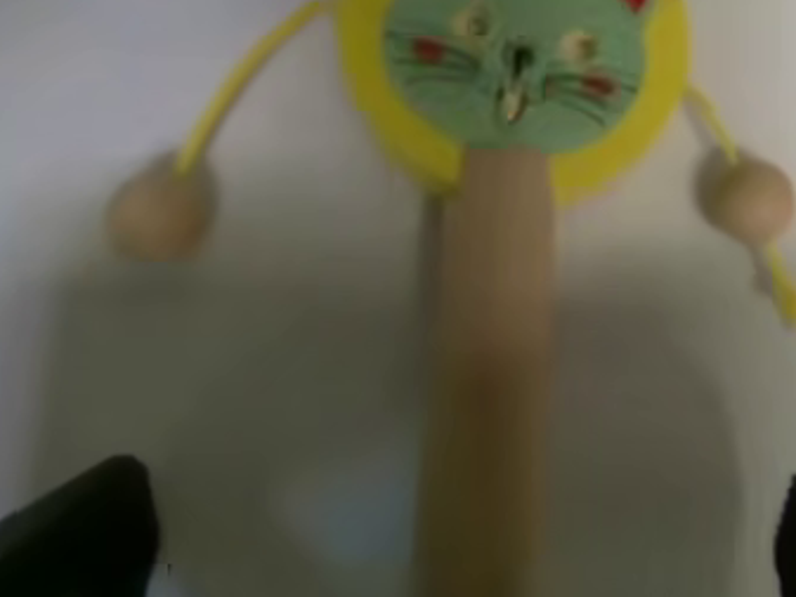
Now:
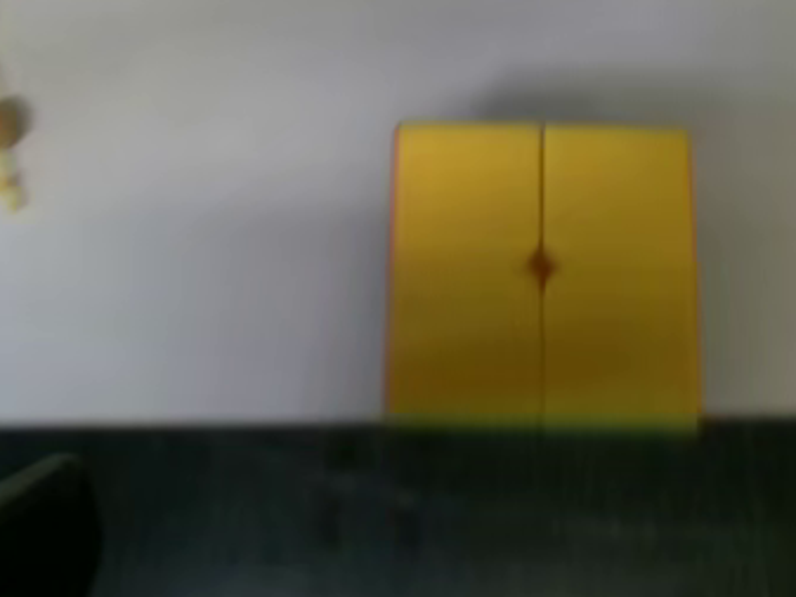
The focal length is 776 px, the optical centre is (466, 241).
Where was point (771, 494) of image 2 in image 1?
out of view
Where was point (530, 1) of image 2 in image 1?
out of view
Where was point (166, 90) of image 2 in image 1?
out of view
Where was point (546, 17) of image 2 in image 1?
out of view
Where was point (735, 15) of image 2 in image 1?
out of view
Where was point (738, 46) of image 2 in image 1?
out of view
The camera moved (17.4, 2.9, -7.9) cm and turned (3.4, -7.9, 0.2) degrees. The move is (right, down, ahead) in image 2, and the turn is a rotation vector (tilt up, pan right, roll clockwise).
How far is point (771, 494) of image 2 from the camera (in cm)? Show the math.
In image 1: out of view, so can't triangulate
Estimated depth ≈ 25.6 cm
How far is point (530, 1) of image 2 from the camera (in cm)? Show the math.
In image 1: out of view, so can't triangulate
Estimated depth ≈ 20.0 cm
